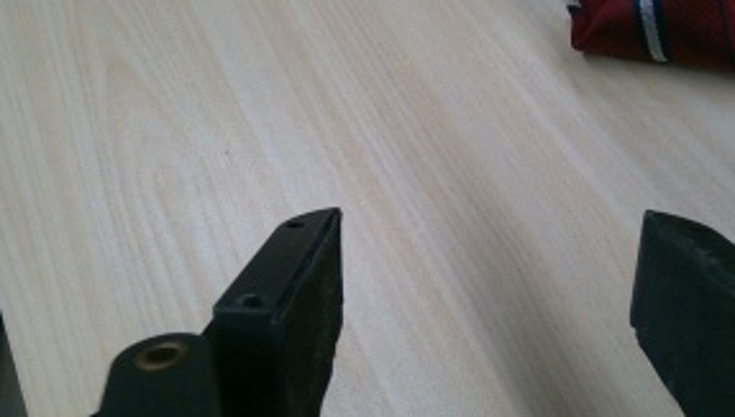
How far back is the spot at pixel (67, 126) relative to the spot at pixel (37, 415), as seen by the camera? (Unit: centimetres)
3 centimetres

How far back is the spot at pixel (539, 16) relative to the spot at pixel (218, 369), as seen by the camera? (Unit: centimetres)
10 centimetres

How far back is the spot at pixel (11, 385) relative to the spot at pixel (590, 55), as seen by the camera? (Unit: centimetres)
11 centimetres

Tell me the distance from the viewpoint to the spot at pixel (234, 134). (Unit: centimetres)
20 centimetres

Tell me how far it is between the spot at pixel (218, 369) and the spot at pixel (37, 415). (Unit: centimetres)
15 centimetres

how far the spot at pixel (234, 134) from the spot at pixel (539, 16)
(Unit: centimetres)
11 centimetres

